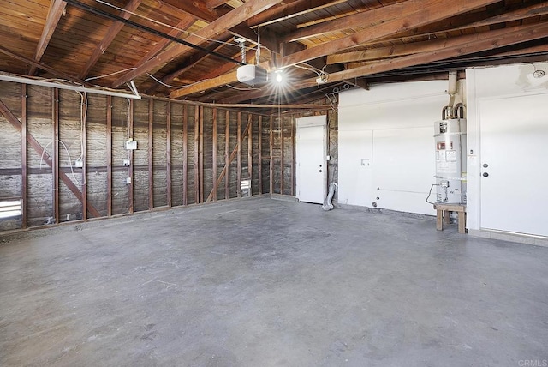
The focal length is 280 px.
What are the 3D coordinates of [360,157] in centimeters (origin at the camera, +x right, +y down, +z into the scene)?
(200, -60, 645)

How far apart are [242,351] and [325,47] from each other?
340 centimetres

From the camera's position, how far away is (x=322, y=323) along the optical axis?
7.04 feet

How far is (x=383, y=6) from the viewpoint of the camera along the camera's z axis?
9.36 ft

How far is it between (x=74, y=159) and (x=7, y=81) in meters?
1.41

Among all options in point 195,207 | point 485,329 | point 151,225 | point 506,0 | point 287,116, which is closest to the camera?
point 485,329

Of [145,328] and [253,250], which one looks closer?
[145,328]

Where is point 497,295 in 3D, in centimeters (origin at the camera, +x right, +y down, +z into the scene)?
(206, 103, 257)

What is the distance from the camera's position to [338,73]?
4.65 metres

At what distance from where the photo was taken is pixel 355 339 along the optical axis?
1.97 meters

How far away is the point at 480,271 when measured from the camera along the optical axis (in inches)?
122

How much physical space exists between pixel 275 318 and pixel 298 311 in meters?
0.21

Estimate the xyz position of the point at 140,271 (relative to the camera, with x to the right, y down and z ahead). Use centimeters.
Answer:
(-149, 98, 312)

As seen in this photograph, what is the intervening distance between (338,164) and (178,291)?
5.12 m

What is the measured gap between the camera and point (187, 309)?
234 cm

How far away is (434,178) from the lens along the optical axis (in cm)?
543

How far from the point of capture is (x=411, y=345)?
1901 mm

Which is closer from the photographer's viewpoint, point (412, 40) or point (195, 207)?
point (412, 40)

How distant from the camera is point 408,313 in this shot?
7.48ft

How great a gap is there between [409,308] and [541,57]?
407cm

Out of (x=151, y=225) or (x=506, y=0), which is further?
(x=151, y=225)

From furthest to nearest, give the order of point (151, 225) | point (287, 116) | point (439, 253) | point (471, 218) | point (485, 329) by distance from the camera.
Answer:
point (287, 116)
point (151, 225)
point (471, 218)
point (439, 253)
point (485, 329)

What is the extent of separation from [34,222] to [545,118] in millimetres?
7834
